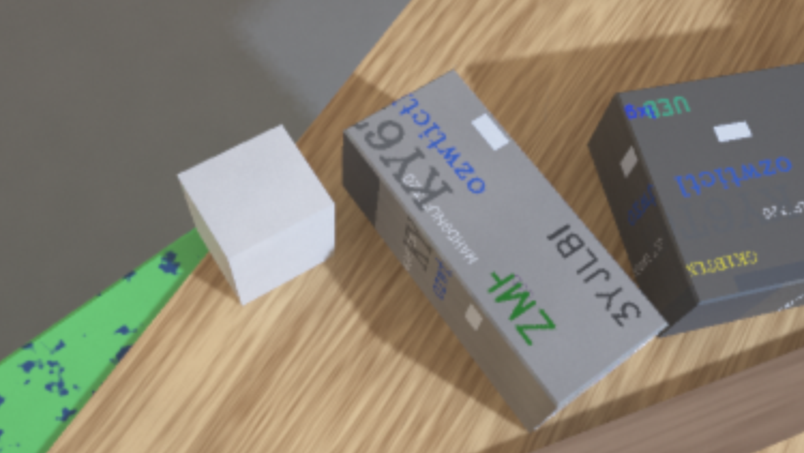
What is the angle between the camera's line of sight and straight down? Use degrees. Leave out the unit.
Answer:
25
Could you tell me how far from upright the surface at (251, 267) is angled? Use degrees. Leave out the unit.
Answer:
0
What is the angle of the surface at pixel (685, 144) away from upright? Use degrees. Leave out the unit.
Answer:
90
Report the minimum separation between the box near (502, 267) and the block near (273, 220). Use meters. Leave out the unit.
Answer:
0.014
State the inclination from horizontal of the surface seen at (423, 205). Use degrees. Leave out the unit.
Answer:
1
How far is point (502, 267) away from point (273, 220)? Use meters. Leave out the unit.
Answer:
0.061
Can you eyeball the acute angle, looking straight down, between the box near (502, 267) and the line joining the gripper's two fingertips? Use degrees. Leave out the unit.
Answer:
54
